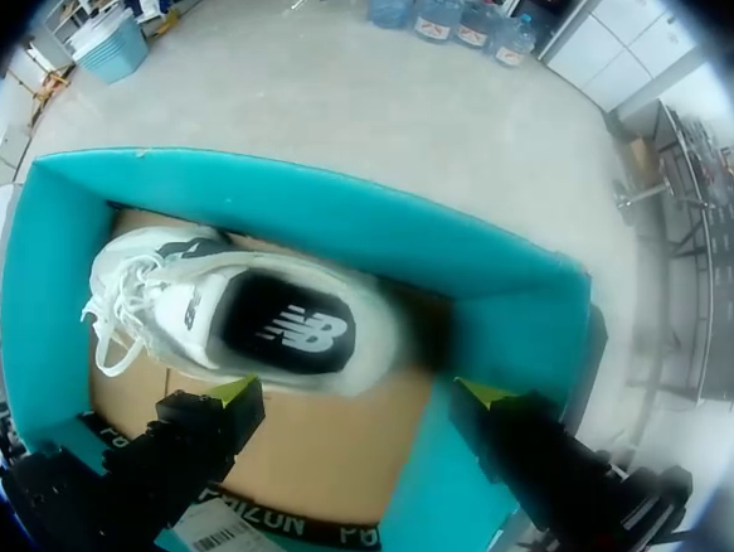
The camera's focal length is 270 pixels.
**Question:** How far is the spot at (534, 163) beyond the spot at (584, 328) as seen from the camera? No need to be exact. Use a full sentence.
**Answer:** Subtracting the depth of the spot at (584, 328) from that of the spot at (534, 163) gives 18 cm.

**Question:** Work out how much farther the spot at (379, 291) lies from the camera than the spot at (287, 343) does. No need to be exact. Use a full sentence.
**Answer:** The camera's distance to the spot at (379, 291) is greater than its distance to the spot at (287, 343) by 6 cm.

**Question:** Give me the depth of the spot at (291, 498). No need to be exact. Use a full sentence.
**Answer:** The distance from the camera to the spot at (291, 498) is 20 cm.

**Question:** For the spot at (356, 388) and the spot at (365, 255), which is farther from the camera? Use a full sentence.
**Answer:** In terms of distance to the camera, between the spot at (356, 388) and the spot at (365, 255) the larger belongs to the spot at (365, 255).

